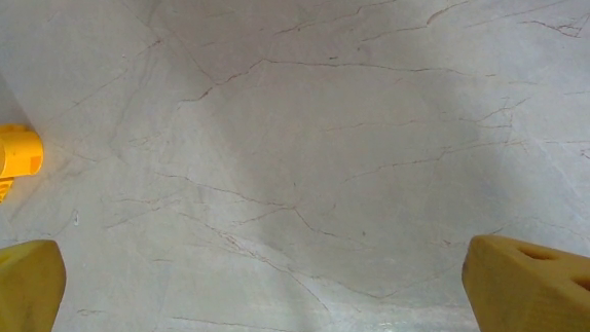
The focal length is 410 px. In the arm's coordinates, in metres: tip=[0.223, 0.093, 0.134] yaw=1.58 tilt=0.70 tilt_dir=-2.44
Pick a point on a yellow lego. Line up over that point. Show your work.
Yellow lego: at (1, 152)
Going straight down, the gripper lands at: (381, 189)
Gap right in the image ~ -0.286 m
Gap up in the image ~ 0.017 m
Image right, in the arm's axes = (cos(yaw), sin(yaw)) = (cos(1.58), sin(1.58)) = (-0.009, 1.000)
Image up, in the arm's axes = (-sin(yaw), cos(yaw)) = (-1.000, -0.009)
Move = gap right * image right + gap up * image up = -0.286 * (-0.009, 1.000) + 0.017 * (-1.000, -0.009) = (-0.014, -0.286) m
New position = tip + move = (0.223, 0.093) + (-0.014, -0.286) = (0.209, -0.193) m
Distance to move = sqrt((-0.014)**2 + (-0.286)**2) = 0.286 m
Already lined up (within 0.02 m)? 0.286 >= 0.02, so no
